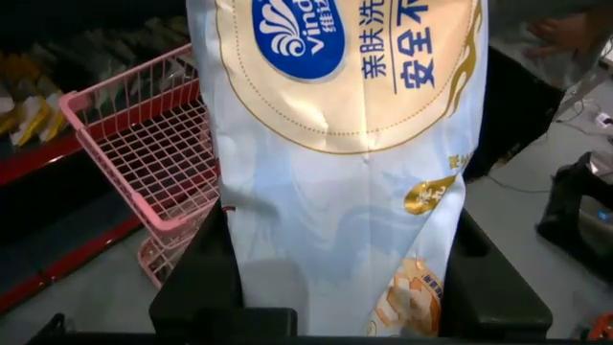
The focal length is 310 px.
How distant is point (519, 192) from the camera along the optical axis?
5.238ft

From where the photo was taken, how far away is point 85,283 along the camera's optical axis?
966 mm

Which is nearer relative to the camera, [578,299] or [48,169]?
[48,169]

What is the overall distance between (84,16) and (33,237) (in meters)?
0.638

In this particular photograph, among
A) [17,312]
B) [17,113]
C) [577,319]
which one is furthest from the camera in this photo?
[577,319]

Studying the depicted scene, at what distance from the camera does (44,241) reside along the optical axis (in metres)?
0.929

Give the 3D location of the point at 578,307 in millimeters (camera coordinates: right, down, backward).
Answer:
(1181, 562, -1360)

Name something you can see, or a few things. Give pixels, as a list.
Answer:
- packet (334,144)

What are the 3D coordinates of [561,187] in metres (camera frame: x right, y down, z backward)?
(1.333, 0.059, -1.622)

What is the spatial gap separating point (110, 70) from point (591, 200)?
1930mm

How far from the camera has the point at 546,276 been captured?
4.559ft

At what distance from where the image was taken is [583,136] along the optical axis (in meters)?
1.993

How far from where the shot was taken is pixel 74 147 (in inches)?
28.08

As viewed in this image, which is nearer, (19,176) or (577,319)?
(19,176)

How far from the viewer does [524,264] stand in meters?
1.381

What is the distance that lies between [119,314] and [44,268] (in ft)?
0.803

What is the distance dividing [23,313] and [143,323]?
314 millimetres

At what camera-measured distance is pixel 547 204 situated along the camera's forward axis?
160.5 centimetres
